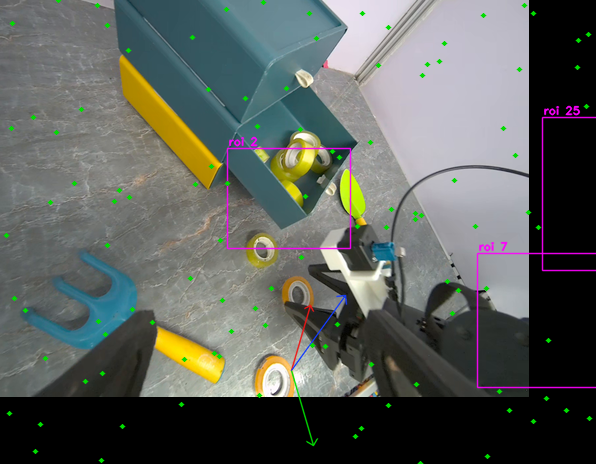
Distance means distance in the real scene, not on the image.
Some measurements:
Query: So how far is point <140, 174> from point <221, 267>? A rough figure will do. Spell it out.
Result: eighteen centimetres
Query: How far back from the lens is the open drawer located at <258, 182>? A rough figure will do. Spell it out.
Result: twenty-eight centimetres
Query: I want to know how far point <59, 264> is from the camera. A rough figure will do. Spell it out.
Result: twenty-four centimetres
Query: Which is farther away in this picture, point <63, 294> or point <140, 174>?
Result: point <140, 174>
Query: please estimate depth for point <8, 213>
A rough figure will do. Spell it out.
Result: twenty-four centimetres
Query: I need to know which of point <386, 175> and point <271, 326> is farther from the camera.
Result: point <386, 175>
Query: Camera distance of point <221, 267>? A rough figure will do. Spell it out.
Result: thirty-two centimetres
